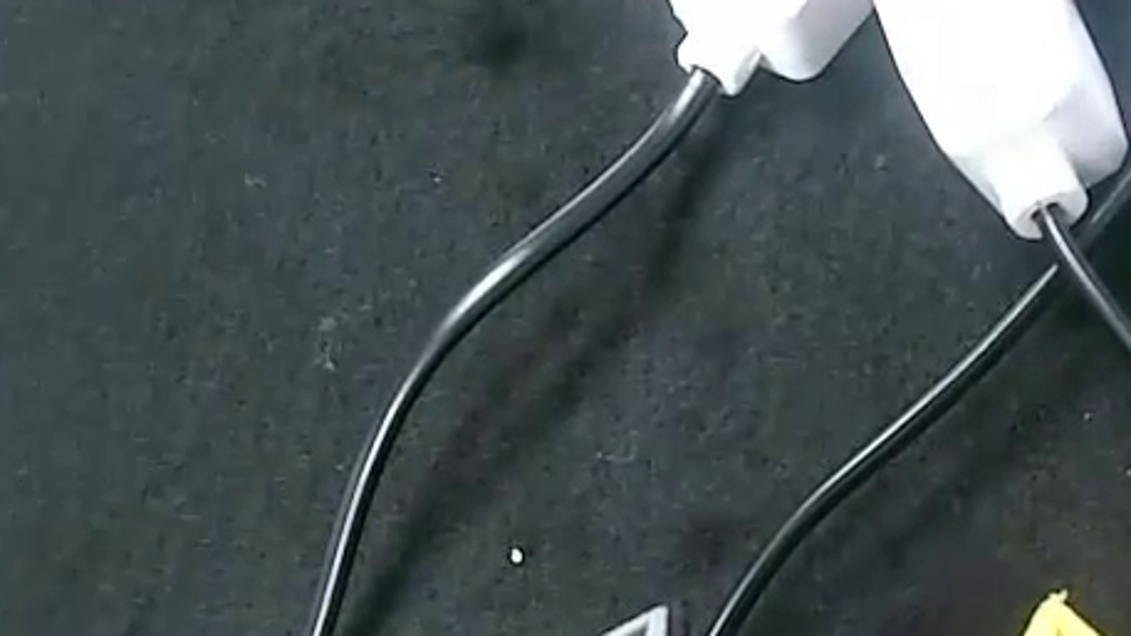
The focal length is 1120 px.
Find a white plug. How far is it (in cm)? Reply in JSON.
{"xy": [983, 23], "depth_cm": 14.4}
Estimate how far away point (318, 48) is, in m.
0.216
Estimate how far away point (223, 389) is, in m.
0.200
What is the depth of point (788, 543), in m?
0.158
